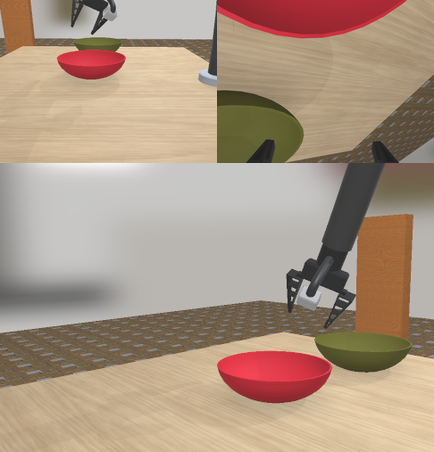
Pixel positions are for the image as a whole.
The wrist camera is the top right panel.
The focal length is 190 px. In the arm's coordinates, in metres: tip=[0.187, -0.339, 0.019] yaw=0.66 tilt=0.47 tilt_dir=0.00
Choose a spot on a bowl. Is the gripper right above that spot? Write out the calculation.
Bowl: pixel (254, 127)
Going straight down, the gripper lands at: (286, 50)
Gap right in the picture ~ -0.057 m
Gap up in the picture ~ -0.108 m
Picture right, in the arm's axes = (cos(yaw), sin(yaw)) = (cos(0.66), sin(0.66)) = (0.790, 0.613)
Picture up, in the arm's axes = (-sin(yaw), cos(yaw)) = (-0.613, 0.790)
Move = gap right * picture right + gap up * picture up = -0.057 * (0.790, 0.613) + (-0.108) * (-0.613, 0.790) = (0.021, -0.120) m
New position = tip + move = (0.187, -0.339) + (0.021, -0.120) = (0.208, -0.459) m
Distance to move = sqrt(0.021**2 + (-0.120)**2) = 0.122 m
Lined up (within 0.02 m)? 0.122 >= 0.02, so no
